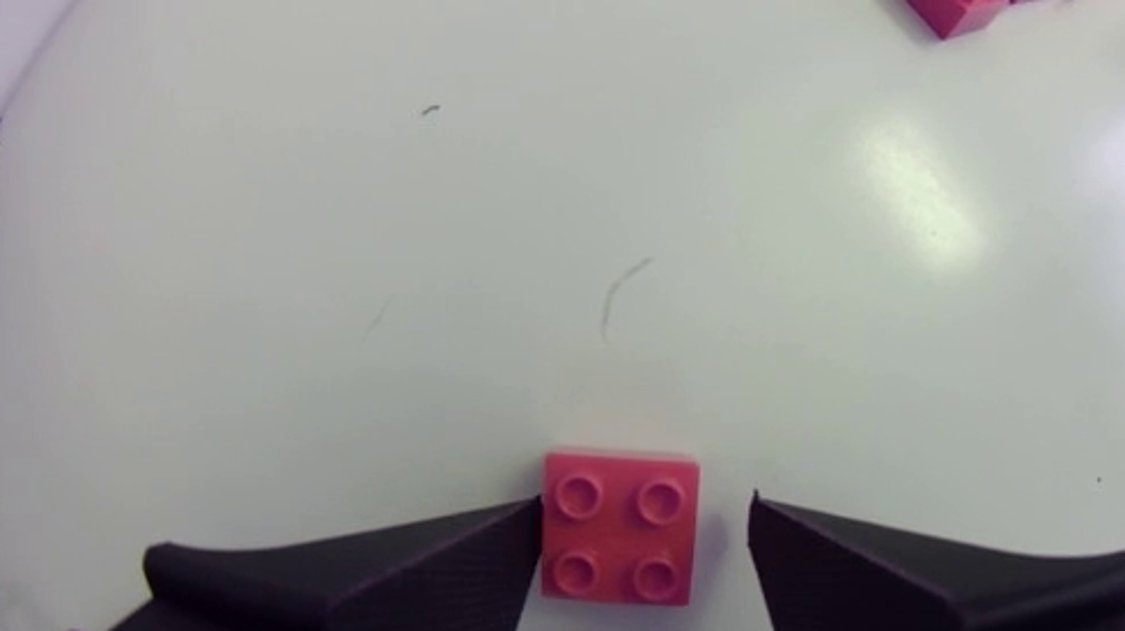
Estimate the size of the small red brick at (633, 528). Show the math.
Real span: about 3.3 cm
Edge pixels: (541, 523), (695, 532)
Span in pixels = sqrt((695 - 541)^2 + (532 - 523)^2) = 154 px
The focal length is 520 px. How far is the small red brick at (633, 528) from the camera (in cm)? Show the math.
Depth = focal length * real span / span in pixels = 520 * 3.3 / 154 = 11.1 cm
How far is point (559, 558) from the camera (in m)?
0.11
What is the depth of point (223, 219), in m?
0.12
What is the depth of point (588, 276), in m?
0.12
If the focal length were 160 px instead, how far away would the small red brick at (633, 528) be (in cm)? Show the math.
Depth = focal length * real span / span in pixels = 160 * 3.3 / 154 = 3.4 cm
